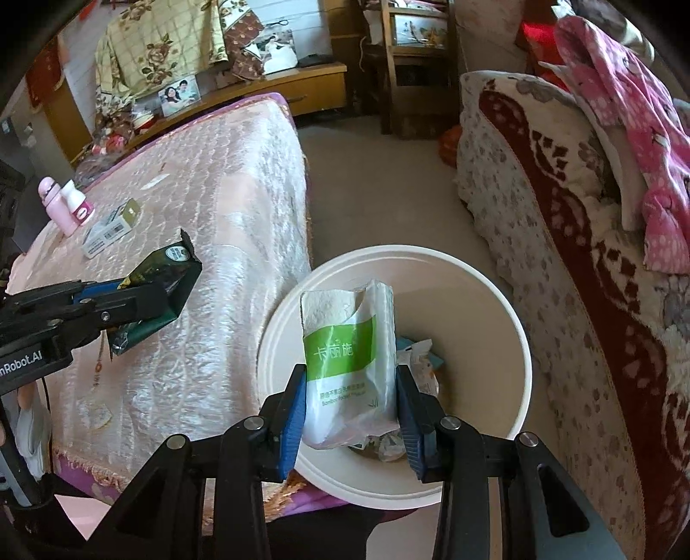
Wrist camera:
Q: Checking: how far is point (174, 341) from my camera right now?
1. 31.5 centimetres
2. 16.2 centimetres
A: 2
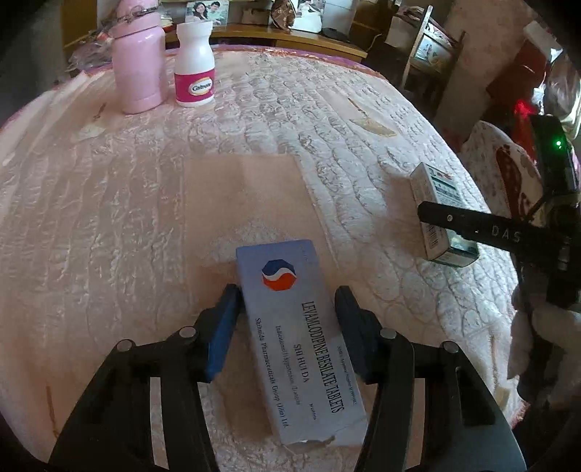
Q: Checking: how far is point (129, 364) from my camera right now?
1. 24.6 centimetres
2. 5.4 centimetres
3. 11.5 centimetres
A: 2
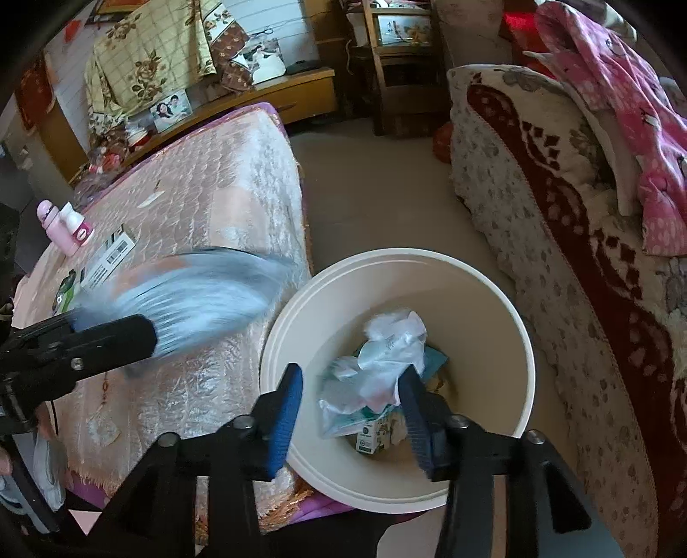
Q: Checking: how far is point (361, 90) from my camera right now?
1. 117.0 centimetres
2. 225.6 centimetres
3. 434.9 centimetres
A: 1
